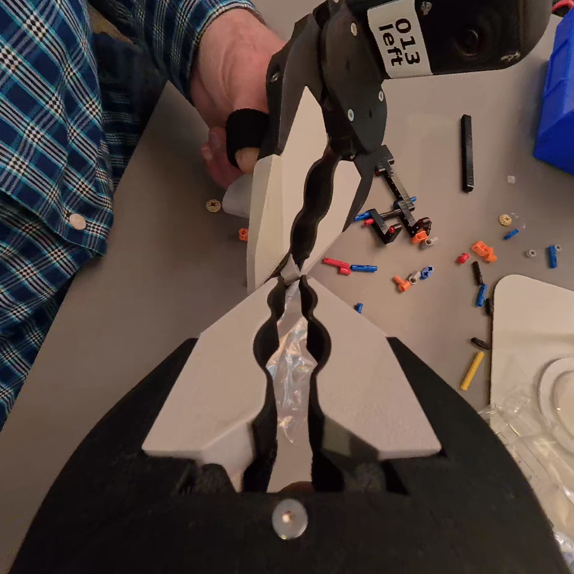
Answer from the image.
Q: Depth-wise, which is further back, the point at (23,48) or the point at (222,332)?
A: Probably the point at (23,48).
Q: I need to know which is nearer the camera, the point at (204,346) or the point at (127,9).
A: the point at (204,346)
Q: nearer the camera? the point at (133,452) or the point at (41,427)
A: It looks like the point at (133,452) is nearer.
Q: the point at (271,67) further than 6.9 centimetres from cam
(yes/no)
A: yes
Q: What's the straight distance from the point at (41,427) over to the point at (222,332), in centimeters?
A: 20 centimetres
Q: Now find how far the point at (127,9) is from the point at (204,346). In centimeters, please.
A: Roughly 28 centimetres.
